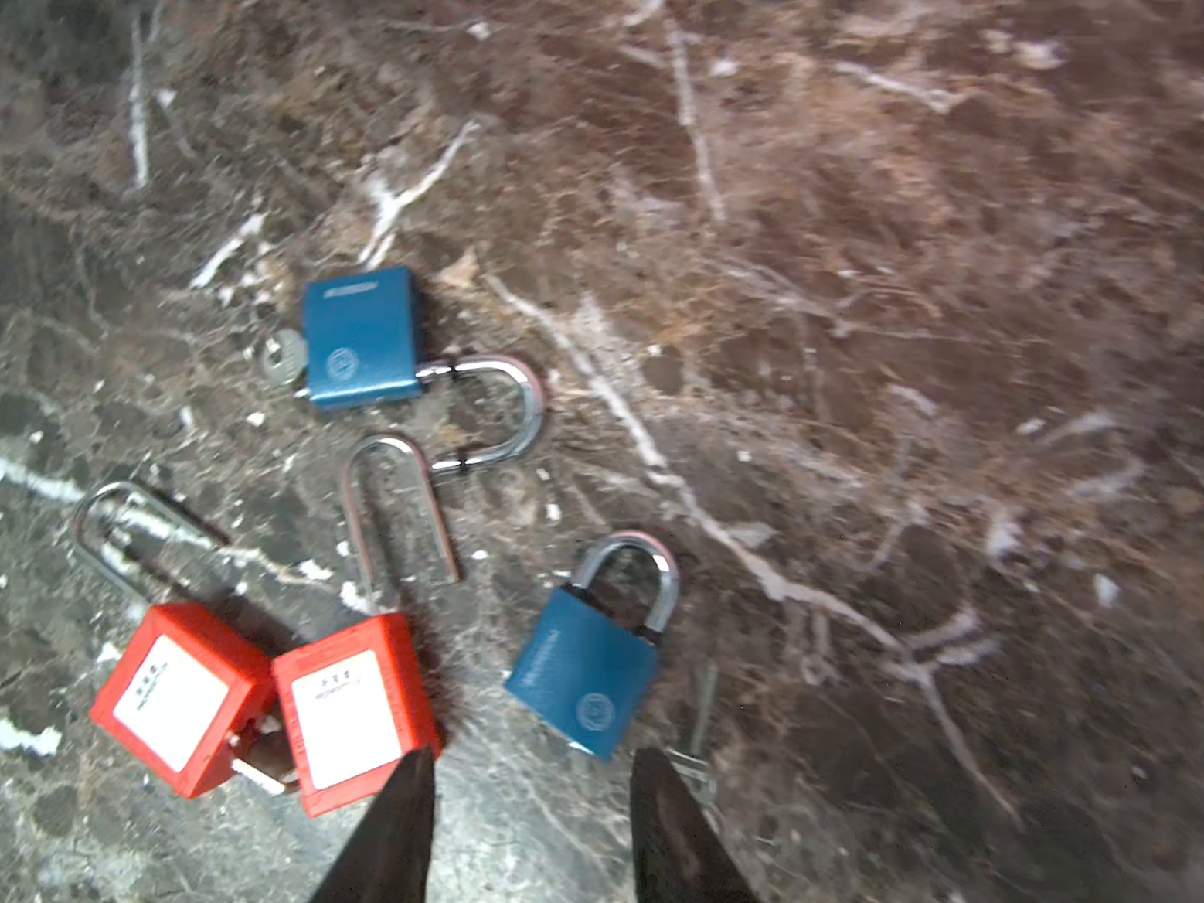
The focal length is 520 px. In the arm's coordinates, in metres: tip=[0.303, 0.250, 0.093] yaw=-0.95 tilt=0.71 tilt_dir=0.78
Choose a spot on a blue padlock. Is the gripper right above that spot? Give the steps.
Blue padlock: at (587, 665)
Going straight down, the gripper lands at: (551, 709)
Error right in the image ≈ 0.011 m
Error up in the image ≈ 0.012 m
Image right, in the arm's axes = (cos(yaw), sin(yaw)) = (cos(-0.95), sin(-0.95)) = (0.582, -0.813)
Image up, in the arm's axes = (-sin(yaw), cos(yaw)) = (0.813, 0.582)
Move = error right * image right + error up * image up = 0.011 * (0.582, -0.813) + 0.012 * (0.813, 0.582) = (0.016, -0.002) m
Target = tip + move = (0.303, 0.250) + (0.016, -0.002) = (0.319, 0.248) m
Distance to move = sqrt(0.016^2 + (-0.002)^2) = 0.016 m
Lined up (within 0.02 m)? 0.016 < 0.02, so yes
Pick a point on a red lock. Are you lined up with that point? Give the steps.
Red lock: at (355, 703)
Going straight down, the gripper lands at: (551, 709)
Error right in the image ≈ -0.059 m
Error up in the image ≈ 0.002 m
Image right, in the arm's axes = (cos(yaw), sin(yaw)) = (cos(-0.95), sin(-0.95)) = (0.582, -0.813)
Image up, in the arm's axes = (-sin(yaw), cos(yaw)) = (0.813, 0.582)
Move = error right * image right + error up * image up = -0.059 * (0.582, -0.813) + 0.002 * (0.813, 0.582) = (-0.033, 0.049) m
Target = tip + move = (0.303, 0.250) + (-0.033, 0.049) = (0.270, 0.299) m
Distance to move = sqrt((-0.033)^2 + 0.049^2) = 0.059 m
Lined up (within 0.02 m)? 0.059 >= 0.02, so no
